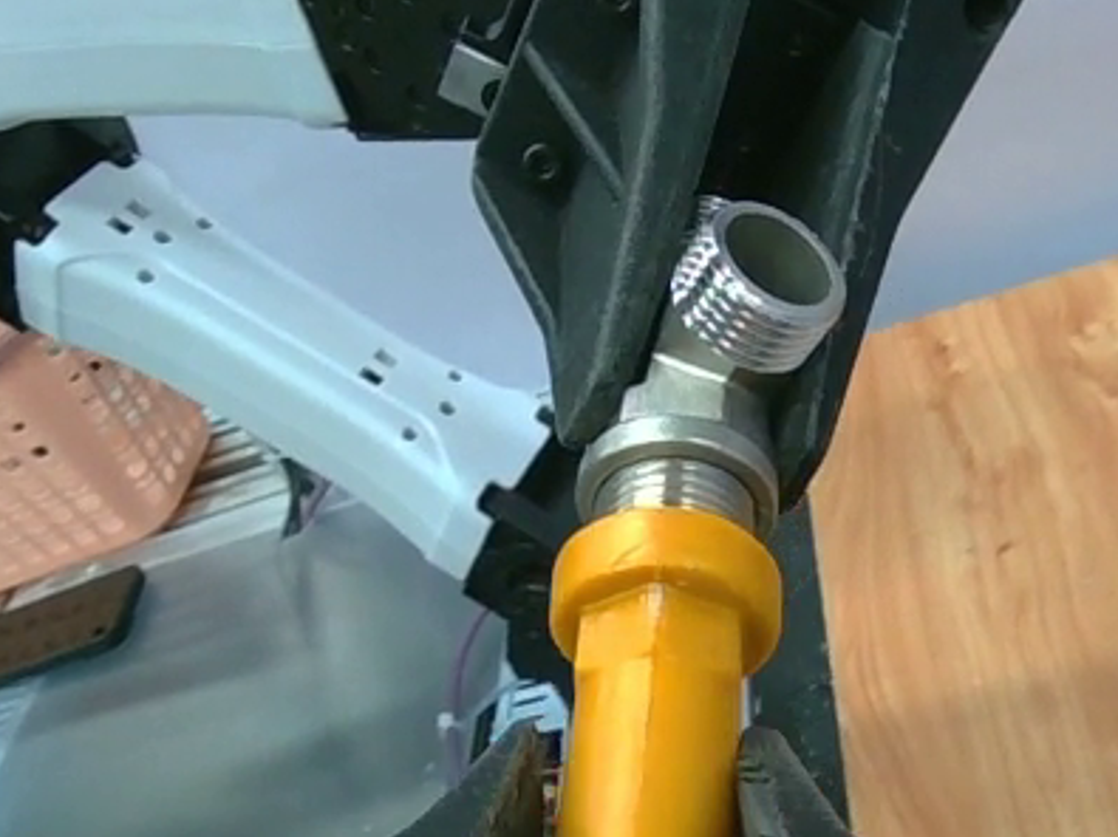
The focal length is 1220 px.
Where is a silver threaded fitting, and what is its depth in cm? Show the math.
Location: (757, 287)
Opposite edges: (687, 252), (831, 324)
Size in the image = √((831 − 687)² + (324 − 252)²) = 161 px
True size ≈ 2.0 cm
Depth = focal length × true size / size in the image = 1220 × 2.0 / 161 = 15.2 cm
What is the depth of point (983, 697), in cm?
50.7
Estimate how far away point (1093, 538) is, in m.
0.55
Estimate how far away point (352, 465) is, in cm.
45.6
